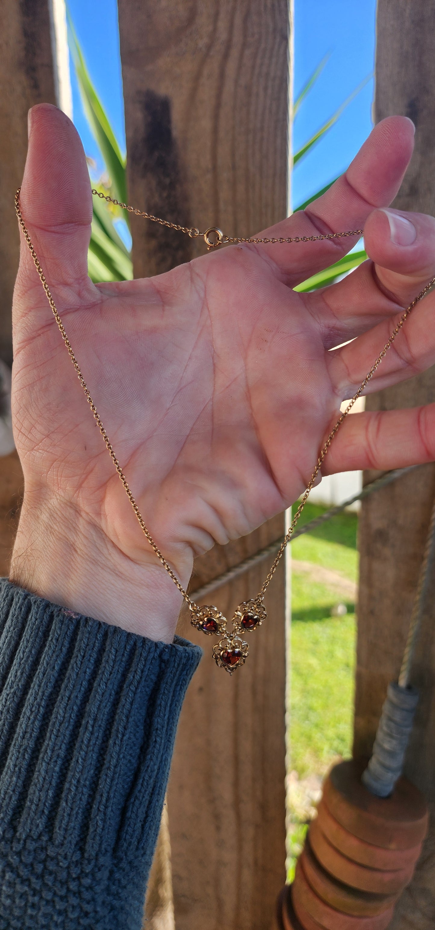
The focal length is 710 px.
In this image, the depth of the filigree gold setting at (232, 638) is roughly 24 cm.
